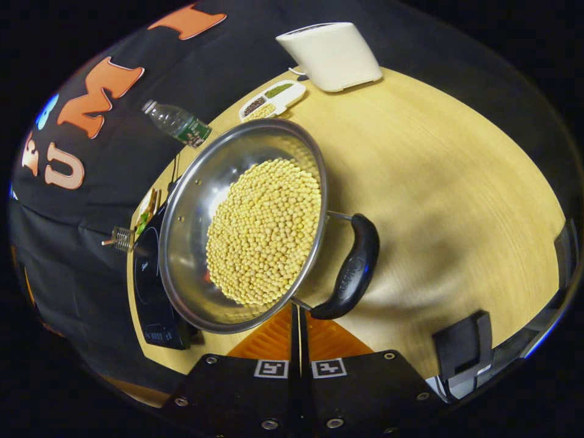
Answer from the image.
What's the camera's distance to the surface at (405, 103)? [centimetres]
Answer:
19 centimetres or so.
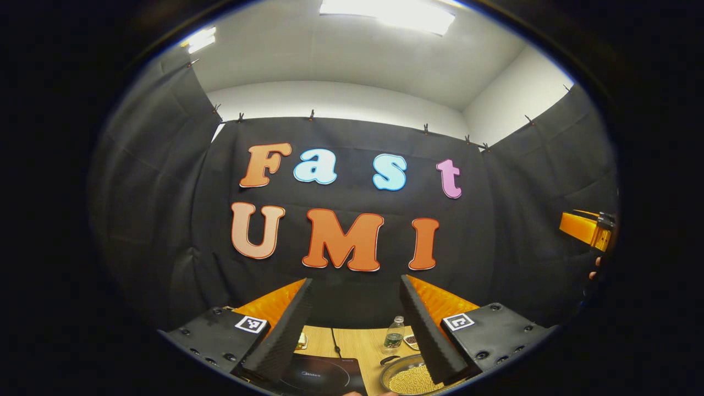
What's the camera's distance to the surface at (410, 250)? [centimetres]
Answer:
79 centimetres or so.
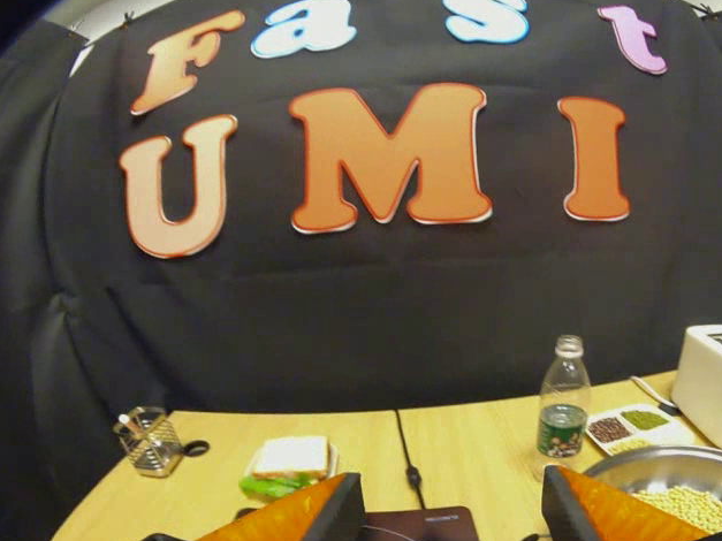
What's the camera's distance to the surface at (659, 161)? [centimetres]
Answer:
56 centimetres or so.
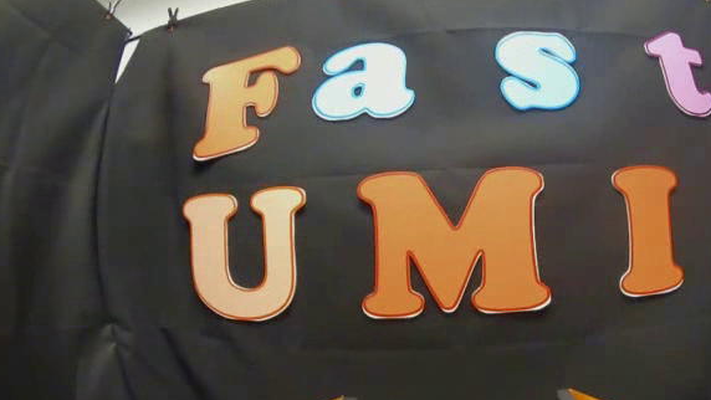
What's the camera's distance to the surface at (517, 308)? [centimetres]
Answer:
66 centimetres or so.
